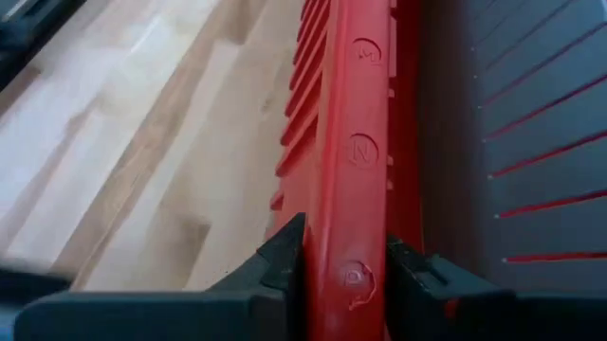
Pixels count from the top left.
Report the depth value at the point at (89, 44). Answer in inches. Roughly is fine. 11in
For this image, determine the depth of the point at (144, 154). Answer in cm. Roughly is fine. 27cm
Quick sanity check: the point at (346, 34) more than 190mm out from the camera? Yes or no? no
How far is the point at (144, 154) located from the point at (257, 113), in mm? 111mm
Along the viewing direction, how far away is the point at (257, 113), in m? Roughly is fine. 0.31m
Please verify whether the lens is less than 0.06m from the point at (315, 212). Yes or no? no
